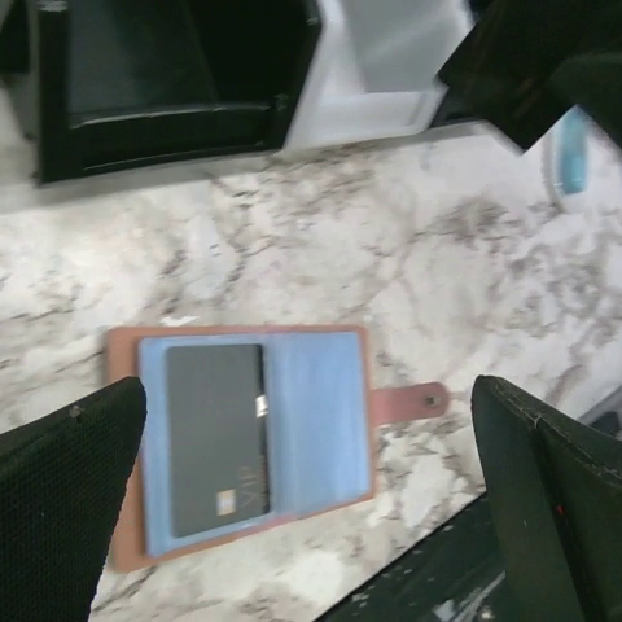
### Output the position of the greyish credit card relative to the camera: x, y, z in centimetres, axes x right, y down, z forward.
(-5.6, 4.4, 26.8)

